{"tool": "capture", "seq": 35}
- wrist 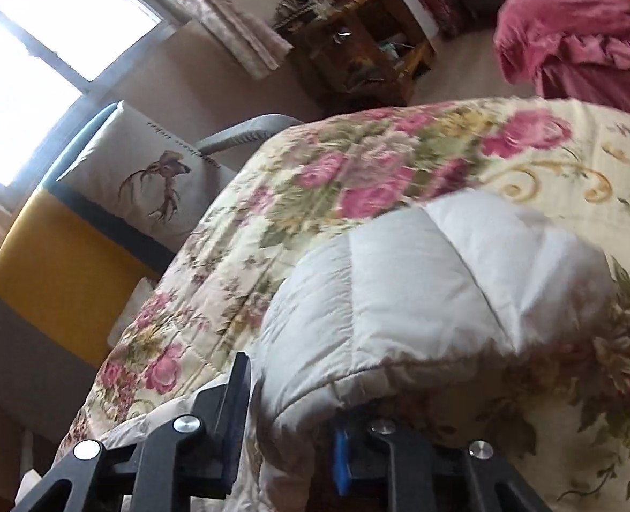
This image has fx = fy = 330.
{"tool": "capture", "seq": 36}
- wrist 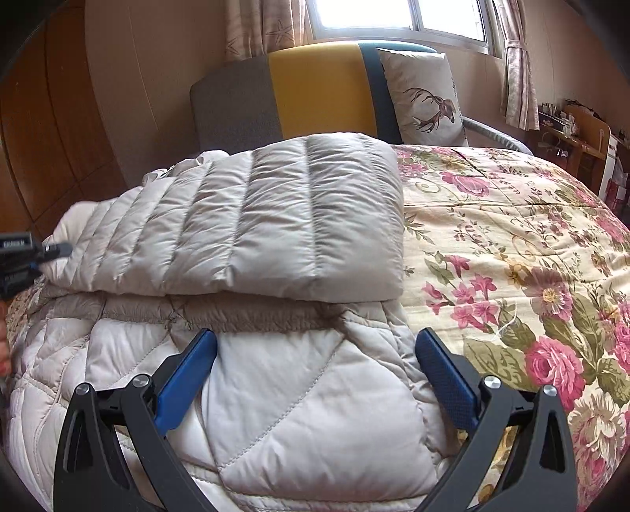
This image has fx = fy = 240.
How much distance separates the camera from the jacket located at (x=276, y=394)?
9.6 cm
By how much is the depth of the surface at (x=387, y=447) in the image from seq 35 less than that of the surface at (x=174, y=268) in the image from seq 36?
5.0 cm
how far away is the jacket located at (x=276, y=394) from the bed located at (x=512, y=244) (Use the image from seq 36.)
21.6 cm
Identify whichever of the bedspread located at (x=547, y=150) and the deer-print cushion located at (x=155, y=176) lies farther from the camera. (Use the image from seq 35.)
The deer-print cushion
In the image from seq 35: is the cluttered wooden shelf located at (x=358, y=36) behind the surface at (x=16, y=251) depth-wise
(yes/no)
Yes
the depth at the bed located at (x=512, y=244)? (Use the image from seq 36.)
16.2 cm
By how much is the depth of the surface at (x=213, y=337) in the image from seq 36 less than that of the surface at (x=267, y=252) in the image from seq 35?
23.5 cm
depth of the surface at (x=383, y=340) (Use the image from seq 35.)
8.5 cm
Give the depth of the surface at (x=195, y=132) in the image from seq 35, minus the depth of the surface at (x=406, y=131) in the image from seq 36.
55.2 cm
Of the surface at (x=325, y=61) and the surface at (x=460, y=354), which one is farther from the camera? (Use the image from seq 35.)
The surface at (x=325, y=61)
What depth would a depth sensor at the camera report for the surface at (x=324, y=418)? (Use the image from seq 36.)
8.3 cm
